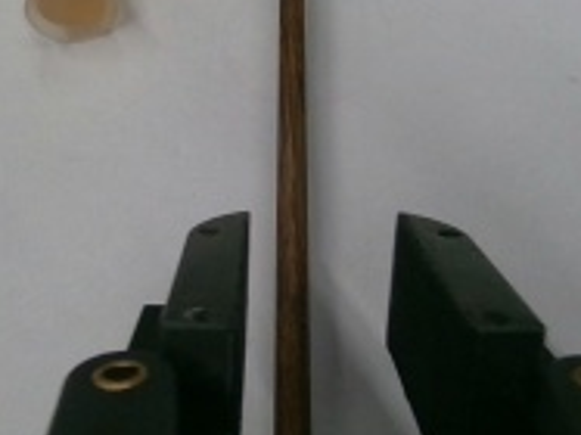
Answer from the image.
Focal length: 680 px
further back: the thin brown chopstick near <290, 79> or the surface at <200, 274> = thin brown chopstick near <290, 79>
